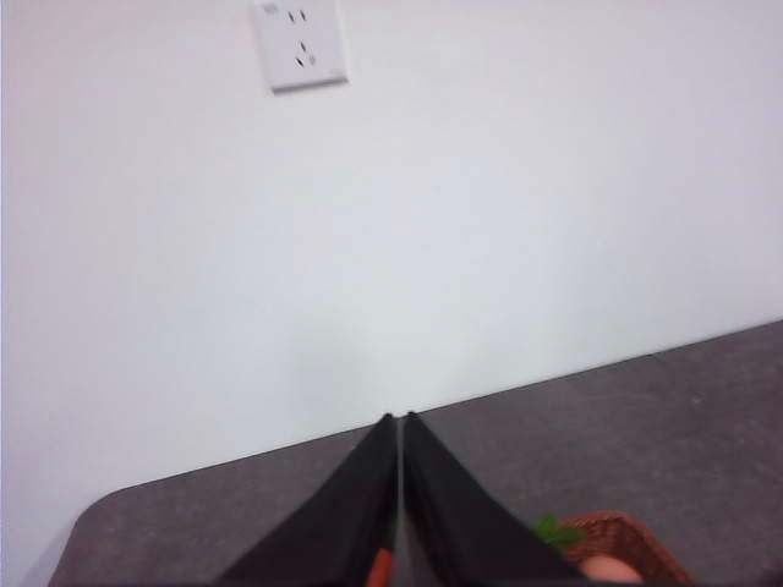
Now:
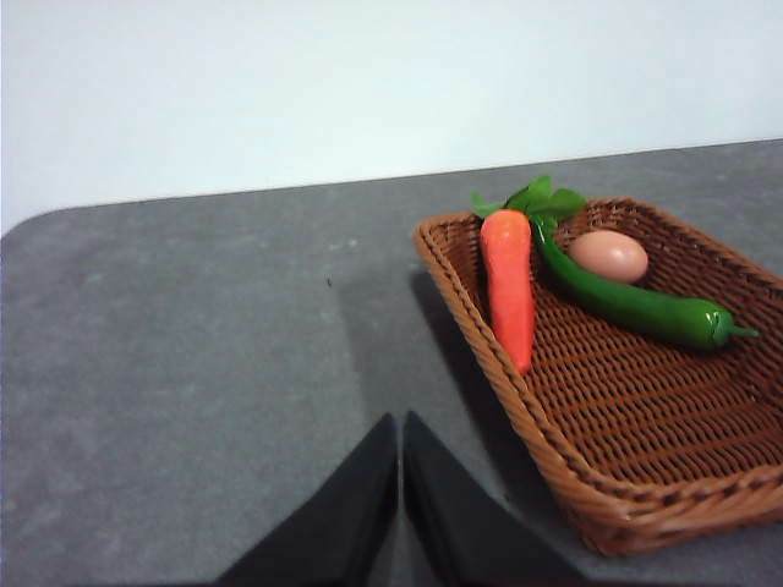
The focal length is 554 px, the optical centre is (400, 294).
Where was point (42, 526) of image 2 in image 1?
out of view
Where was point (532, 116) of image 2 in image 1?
[521, 349]
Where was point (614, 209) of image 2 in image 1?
[611, 524]
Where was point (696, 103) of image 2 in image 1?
[664, 316]
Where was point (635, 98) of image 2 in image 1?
[609, 321]
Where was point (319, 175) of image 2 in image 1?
[338, 425]
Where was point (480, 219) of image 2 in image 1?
hidden
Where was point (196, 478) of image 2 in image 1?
out of view
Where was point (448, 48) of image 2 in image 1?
[442, 312]
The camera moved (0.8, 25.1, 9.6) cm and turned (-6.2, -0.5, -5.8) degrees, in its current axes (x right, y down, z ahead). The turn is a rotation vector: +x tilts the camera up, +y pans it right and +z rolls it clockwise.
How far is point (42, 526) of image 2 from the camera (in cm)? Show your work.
Same point in image 1: out of view, so can't triangulate
Estimated depth: about 27.6 cm
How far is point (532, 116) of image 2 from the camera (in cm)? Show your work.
Same point in image 1: (521, 349)
Lens distortion: small
With the camera's turn undone = (521, 349) rotated by (6.2, 0.5, 5.8) degrees = (522, 301)
Disparity in y = 301 - 116 = 185 px
Pixels from centre = 301 - 294 = 7 px
Depth = (focal length * move down - pixels from centre * move ahead) / disparity = (554 * 25.1 - 7 * 9.6) / 185 = (13905.4 - 67.2) / 185 = 13838.2 / 185 = 74.8 cm
